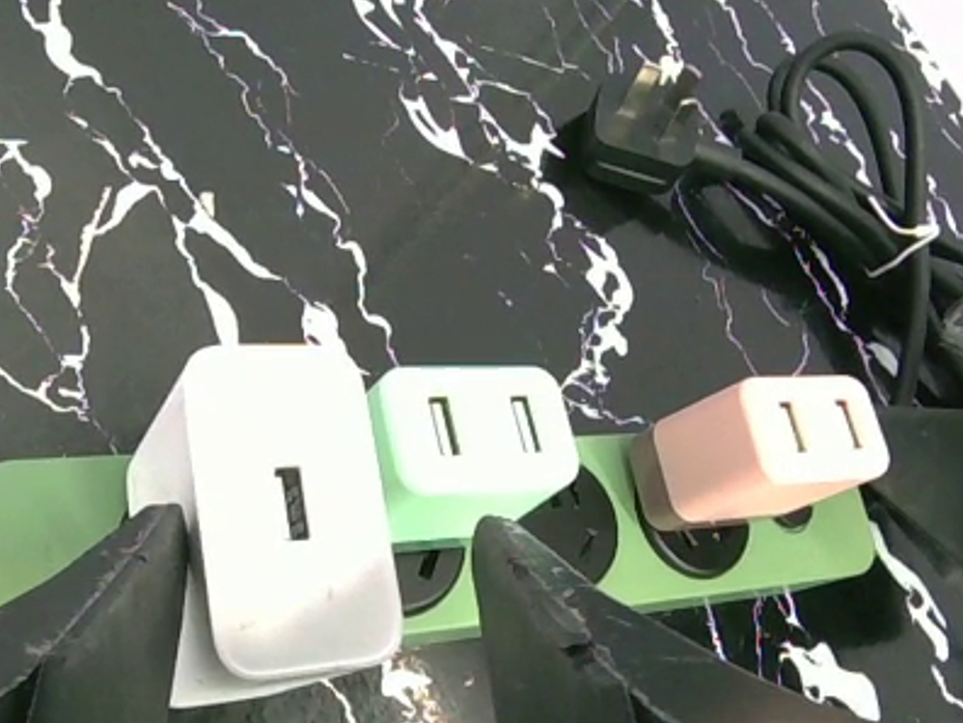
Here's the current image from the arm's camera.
Question: From the camera's view, which side of the white plug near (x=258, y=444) should you push, right or left, to slide it away from the long green power strip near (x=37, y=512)?
Answer: left

Question: If the camera were level and pointing due north, would the white plug be toward the west or east?
Answer: west

Question: Splitting the image down the middle, would the right piece hold less or more of the long green power strip than the left piece?
Answer: less

